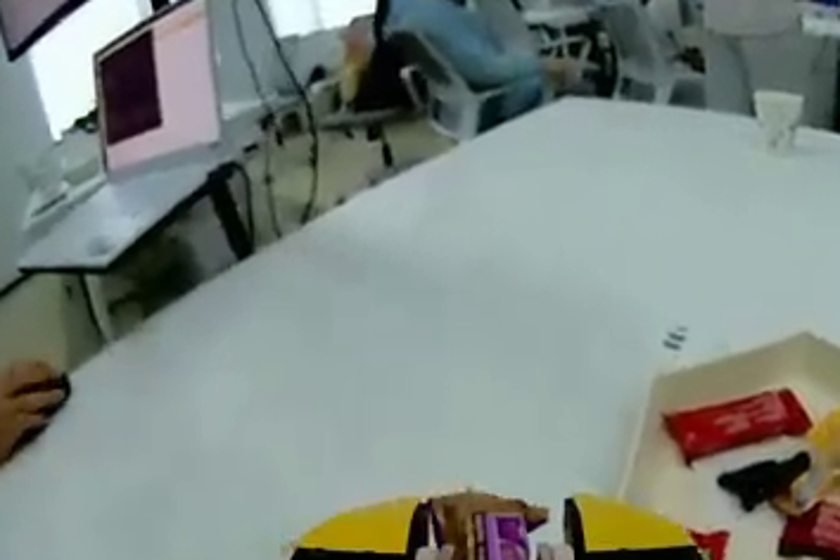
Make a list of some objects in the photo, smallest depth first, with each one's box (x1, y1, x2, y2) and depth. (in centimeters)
black wrapped candy: [717, 451, 812, 513]; 22.1 cm
red candy packet: [664, 389, 812, 463]; 25.1 cm
white paper cup: [755, 90, 804, 152]; 58.7 cm
gray office chair: [392, 33, 496, 142]; 185.8 cm

